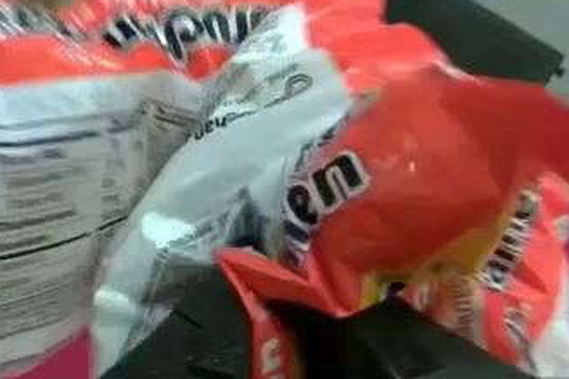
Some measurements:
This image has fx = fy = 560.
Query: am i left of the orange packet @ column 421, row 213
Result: Yes.
